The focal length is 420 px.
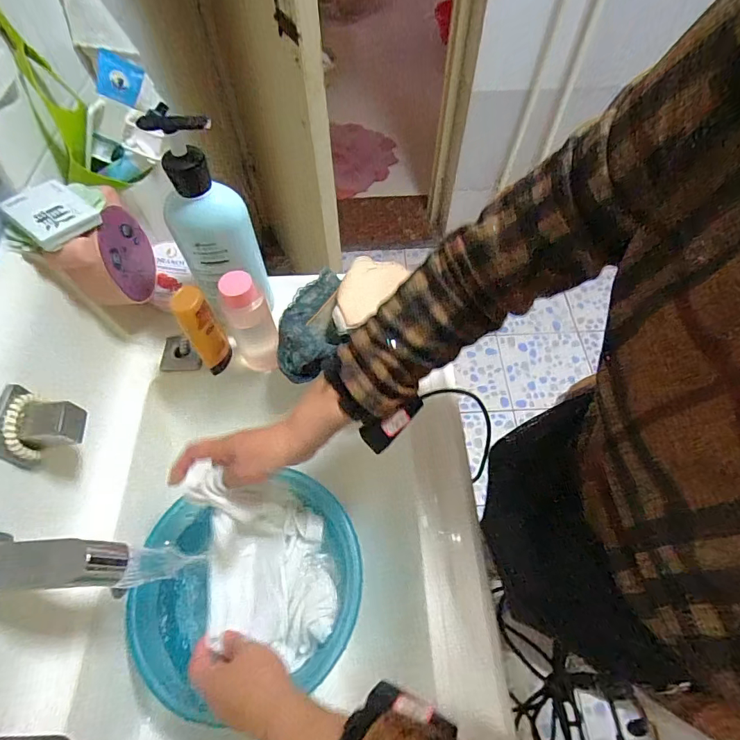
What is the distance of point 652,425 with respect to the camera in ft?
0.77

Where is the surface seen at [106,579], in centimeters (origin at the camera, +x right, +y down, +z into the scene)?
(-20.7, 16.5, 33.4)

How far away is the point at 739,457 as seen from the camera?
0.616 ft

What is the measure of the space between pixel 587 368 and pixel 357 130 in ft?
4.82

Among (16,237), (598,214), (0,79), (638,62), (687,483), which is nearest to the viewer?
(687,483)

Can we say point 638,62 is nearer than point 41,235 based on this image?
No

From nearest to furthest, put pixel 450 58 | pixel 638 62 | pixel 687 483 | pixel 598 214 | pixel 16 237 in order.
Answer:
pixel 687 483, pixel 598 214, pixel 16 237, pixel 638 62, pixel 450 58

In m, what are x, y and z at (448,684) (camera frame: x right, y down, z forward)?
(0.078, 0.315, 0.424)

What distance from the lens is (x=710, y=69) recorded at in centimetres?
19.1

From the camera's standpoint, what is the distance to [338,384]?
36.7 centimetres

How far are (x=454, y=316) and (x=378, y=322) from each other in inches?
2.50

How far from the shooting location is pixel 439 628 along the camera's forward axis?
471 mm

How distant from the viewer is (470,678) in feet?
1.41

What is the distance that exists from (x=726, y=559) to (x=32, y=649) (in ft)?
1.78

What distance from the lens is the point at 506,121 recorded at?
4.112 ft

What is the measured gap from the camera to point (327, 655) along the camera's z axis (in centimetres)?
45.1

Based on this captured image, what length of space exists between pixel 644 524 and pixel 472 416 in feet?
3.74

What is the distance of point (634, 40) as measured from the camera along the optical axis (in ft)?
3.73

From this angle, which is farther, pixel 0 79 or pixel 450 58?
pixel 450 58

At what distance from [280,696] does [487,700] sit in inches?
8.64

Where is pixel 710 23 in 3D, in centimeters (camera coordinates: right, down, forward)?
(15.6, -15.9, 19.4)

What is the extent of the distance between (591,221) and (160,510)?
0.57 meters

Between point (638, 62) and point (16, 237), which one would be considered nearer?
point (16, 237)
